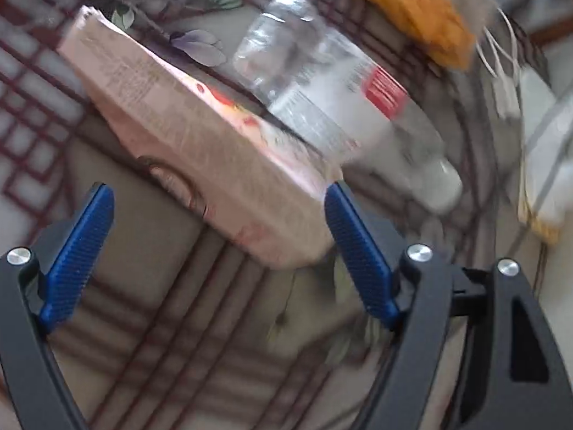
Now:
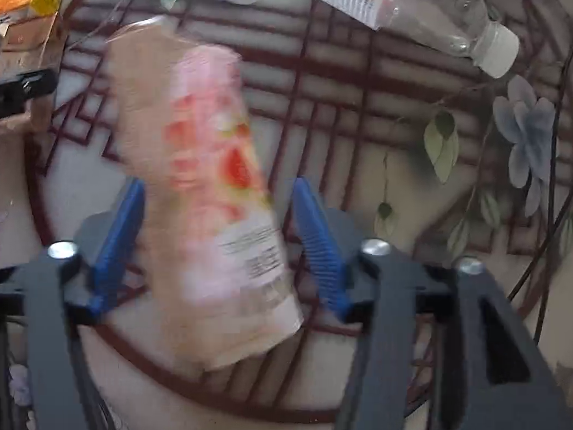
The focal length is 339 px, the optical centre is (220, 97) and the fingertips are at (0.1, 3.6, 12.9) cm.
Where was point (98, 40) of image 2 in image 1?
[26, 40]
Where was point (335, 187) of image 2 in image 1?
[243, 290]
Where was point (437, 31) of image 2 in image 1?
[392, 168]
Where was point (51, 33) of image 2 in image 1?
out of view
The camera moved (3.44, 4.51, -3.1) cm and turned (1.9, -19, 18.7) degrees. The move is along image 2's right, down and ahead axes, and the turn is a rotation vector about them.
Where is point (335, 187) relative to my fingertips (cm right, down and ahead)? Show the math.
Match in image 1: (243, 290)
Lens distortion: too large to triangulate
Estimated depth ≈ 17.3 cm
Right of the camera ≈ 6.3 cm
Down from the camera ≈ 4.9 cm
From the fingertips = (right, down, depth) - fingertips = (6.3, 4.9, 17.3) - (0.1, 3.6, 12.9) = (6.2, 1.3, 4.4) cm
Between the fingers? no
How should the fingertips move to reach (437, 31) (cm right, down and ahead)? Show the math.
Match in image 1: (392, 168)
Lens distortion: noticeable, but triangulation still works here
Corrected for the turn = (392, 168) rotated by (-1.9, 19, -18.7) degrees = (592, 104)
Disparity in x = 592 - 437 = 155 px
Pixels from centre = 592 - 220 = 372 px
Depth = (focal length × move right - pixels from centre × move ahead) / disparity = (339 × 3.44 - 372 × (-3.1)) / 155 = (1166.16 - (-1153.2)) / 155 = 2319.36 / 155 = 15.0 cm
Right of the camera ≈ 11.4 cm
Down from the camera ≈ -3.5 cm
From the fingertips = (right, down, depth) - fingertips = (11.4, -3.5, 15.0) - (0.1, 3.6, 12.9) = (11.3, -7.1, 2.1) cm
Between the fingers? no
